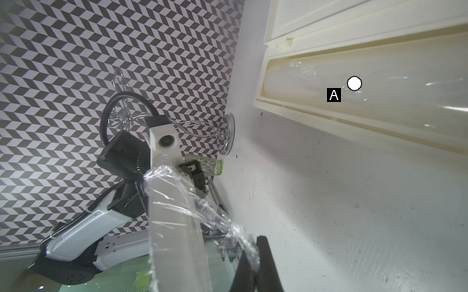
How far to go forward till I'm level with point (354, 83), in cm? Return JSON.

{"result_cm": 10.1}

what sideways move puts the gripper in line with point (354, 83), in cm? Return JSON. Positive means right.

{"right_cm": 10.4}

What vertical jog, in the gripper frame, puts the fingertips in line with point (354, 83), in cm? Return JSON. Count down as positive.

{"down_cm": -7.0}

